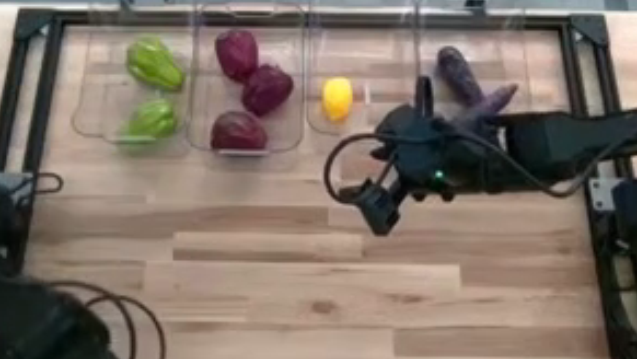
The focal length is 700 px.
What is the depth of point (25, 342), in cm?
67.4
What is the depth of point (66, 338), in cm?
69.5
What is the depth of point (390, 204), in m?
0.800
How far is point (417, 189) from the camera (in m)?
0.817
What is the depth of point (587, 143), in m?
0.695
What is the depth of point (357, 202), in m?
0.791
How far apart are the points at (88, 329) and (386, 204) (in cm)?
35.1
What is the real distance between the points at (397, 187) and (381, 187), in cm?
3.1
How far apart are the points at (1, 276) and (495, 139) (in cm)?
51.4
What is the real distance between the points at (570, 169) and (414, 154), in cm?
15.6
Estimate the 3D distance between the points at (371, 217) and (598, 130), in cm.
25.6
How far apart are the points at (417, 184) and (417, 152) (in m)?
0.104
